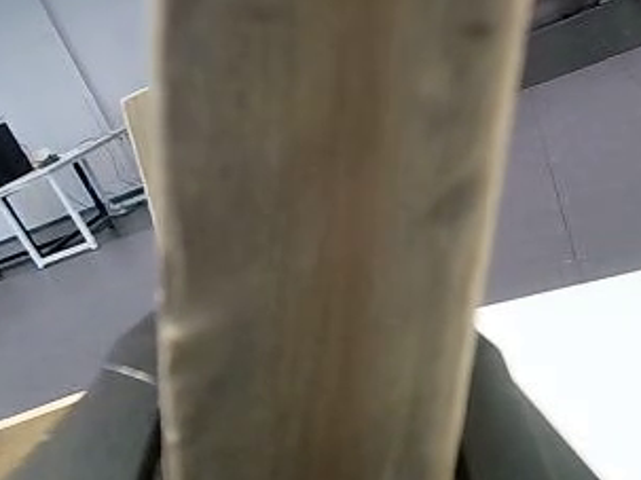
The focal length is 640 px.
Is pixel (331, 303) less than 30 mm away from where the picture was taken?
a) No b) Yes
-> a)
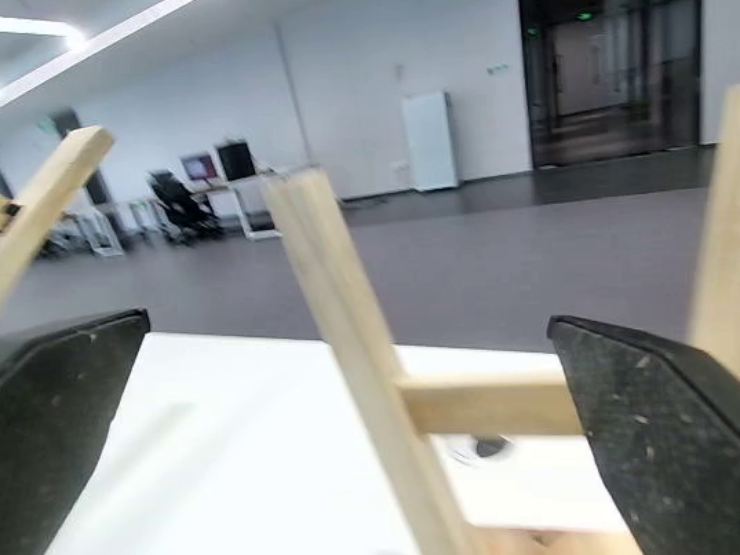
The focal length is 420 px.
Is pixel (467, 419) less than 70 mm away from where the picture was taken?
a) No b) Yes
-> a)
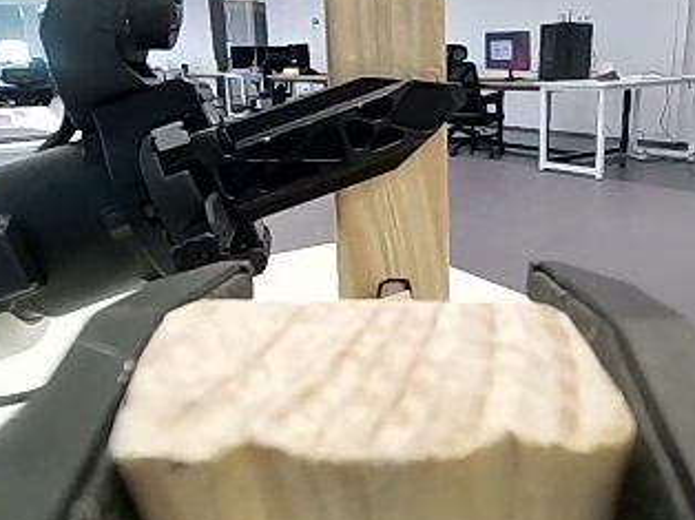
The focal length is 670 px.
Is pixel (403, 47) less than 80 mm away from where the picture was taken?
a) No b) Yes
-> a)
